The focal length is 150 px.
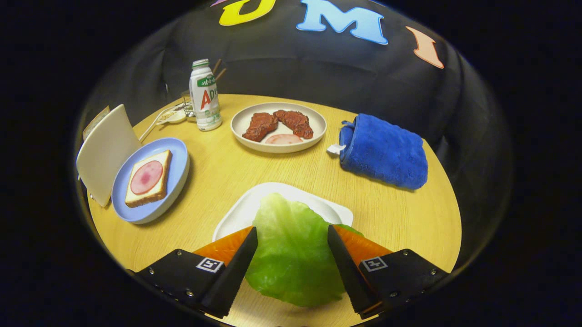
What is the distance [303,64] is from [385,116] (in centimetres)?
42.6

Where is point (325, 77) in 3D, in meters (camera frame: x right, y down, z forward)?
(0.125, -0.415, 0.483)

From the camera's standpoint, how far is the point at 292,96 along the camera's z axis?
58.9 cm

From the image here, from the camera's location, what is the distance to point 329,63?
1.431ft

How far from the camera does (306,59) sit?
1.502 ft

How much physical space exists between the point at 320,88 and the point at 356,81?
0.158m

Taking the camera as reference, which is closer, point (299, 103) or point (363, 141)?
point (363, 141)

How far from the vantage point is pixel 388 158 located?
0.243 m

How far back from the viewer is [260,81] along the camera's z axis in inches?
23.38

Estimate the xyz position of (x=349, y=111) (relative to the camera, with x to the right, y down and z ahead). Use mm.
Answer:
(223, -258, 536)

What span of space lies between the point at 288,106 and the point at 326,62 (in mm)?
315

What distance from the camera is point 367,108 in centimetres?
49.3

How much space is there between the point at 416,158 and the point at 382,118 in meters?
0.339

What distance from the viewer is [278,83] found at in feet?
1.877

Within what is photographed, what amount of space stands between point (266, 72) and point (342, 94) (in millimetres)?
379

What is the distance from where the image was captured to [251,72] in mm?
575

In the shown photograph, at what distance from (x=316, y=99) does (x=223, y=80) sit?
1.927 ft

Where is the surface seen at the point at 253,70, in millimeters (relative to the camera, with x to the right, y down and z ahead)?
(-209, -553, 562)

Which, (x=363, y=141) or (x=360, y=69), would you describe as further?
(x=360, y=69)

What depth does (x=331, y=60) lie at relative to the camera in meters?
0.424
